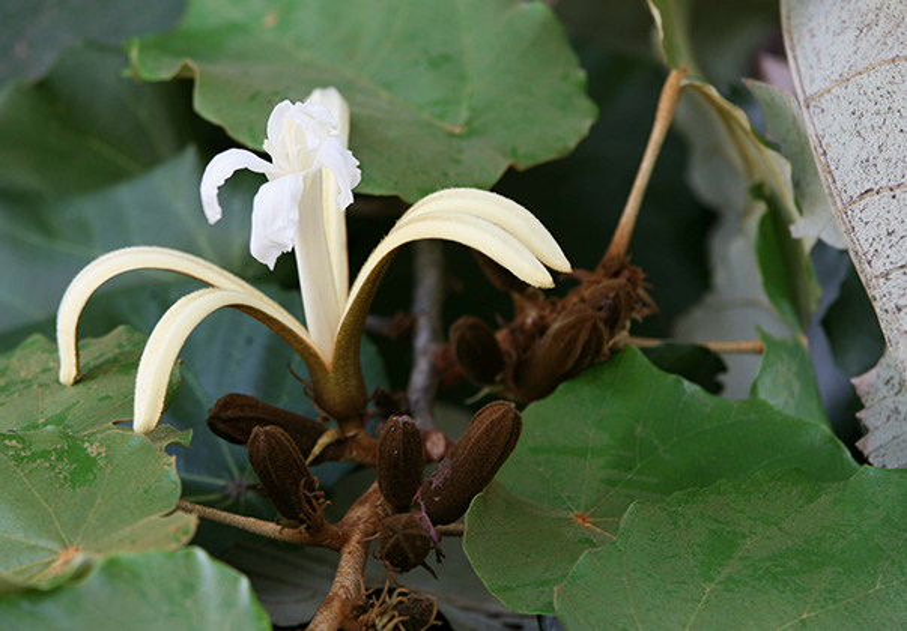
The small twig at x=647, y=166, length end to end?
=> Roughly 5.6 cm.
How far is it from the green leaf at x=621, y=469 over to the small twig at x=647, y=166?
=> Roughly 8.9 cm.
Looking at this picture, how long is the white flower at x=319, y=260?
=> Roughly 10.6 cm.
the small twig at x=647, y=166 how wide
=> Roughly 0.4 cm.
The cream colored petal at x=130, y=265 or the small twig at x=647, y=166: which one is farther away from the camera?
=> The small twig.
